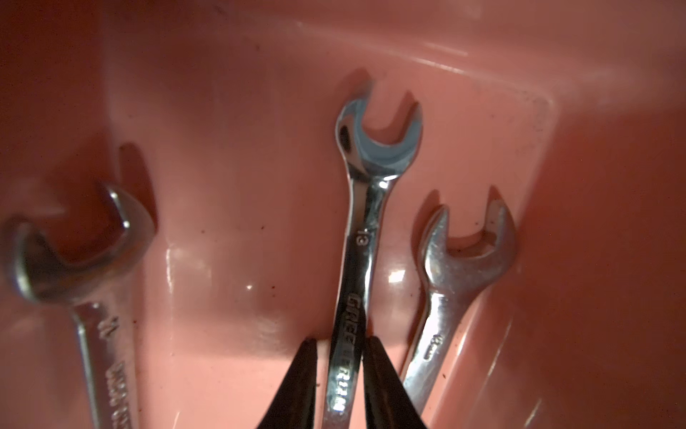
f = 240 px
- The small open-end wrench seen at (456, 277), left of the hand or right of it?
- Right
